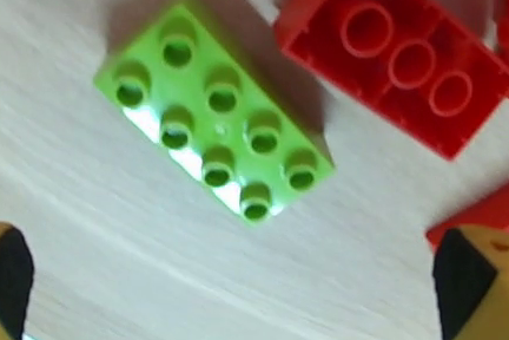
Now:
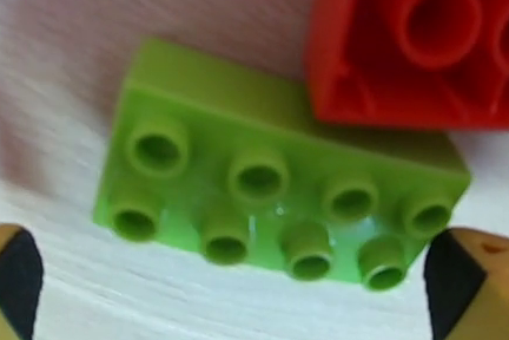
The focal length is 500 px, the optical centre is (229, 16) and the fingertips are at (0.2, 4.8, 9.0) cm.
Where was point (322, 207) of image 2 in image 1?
[245, 138]
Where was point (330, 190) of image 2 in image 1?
[255, 128]
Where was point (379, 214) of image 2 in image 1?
[273, 161]
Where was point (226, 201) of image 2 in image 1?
[193, 108]
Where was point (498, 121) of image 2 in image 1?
[377, 108]
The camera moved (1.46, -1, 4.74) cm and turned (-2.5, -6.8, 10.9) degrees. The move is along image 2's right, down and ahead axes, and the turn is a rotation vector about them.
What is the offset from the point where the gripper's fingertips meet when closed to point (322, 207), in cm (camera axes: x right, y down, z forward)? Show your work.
Match in image 1: (245, 138)
Lens distortion: too large to triangulate
Depth by eye ≈ 7.9 cm
Right of the camera ≈ 1.6 cm
Down from the camera ≈ 3.2 cm
Offset = (right, down, depth) − fingertips = (1.6, 3.2, 7.9) − (0.2, 4.8, 9.0) = (1.4, -1.6, -1.1) cm
Between the fingers? no
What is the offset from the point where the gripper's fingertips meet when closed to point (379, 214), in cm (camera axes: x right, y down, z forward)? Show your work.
Match in image 1: (273, 161)
Lens distortion: too large to triangulate
Depth by eye ≈ 8.0 cm
Right of the camera ≈ 2.7 cm
Down from the camera ≈ 3.5 cm
Offset = (right, down, depth) − fingertips = (2.7, 3.5, 8.0) − (0.2, 4.8, 9.0) = (2.5, -1.3, -1.0) cm
Between the fingers? maybe
